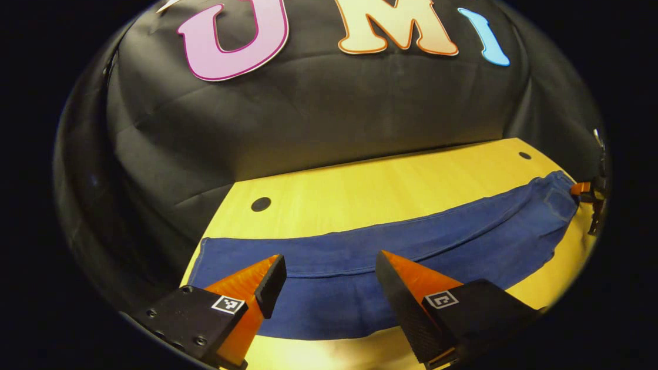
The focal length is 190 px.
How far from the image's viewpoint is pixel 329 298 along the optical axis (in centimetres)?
20.2

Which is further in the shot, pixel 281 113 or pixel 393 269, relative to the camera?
pixel 281 113

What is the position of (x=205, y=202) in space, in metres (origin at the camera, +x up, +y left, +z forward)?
(-0.075, 0.445, 0.571)

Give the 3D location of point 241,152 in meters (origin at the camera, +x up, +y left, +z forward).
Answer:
(0.098, 0.239, 0.469)

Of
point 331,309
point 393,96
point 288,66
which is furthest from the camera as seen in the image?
point 393,96

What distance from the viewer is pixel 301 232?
13.14 inches

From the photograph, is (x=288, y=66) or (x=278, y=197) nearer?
(x=288, y=66)

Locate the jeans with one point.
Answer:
(399, 251)

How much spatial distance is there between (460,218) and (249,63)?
53.7 cm

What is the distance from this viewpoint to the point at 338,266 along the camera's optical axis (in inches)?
9.65

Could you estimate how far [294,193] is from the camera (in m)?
0.455

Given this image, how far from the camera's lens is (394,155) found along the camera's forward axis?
51.9 centimetres

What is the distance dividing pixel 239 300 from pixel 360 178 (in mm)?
414

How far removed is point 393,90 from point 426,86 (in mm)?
102

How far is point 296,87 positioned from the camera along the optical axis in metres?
0.351

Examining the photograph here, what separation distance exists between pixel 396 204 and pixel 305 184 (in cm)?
24.0

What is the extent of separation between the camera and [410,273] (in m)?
0.102

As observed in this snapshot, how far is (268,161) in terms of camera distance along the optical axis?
0.501 metres

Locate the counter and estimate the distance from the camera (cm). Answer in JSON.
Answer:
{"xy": [364, 189], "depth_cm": 41.6}
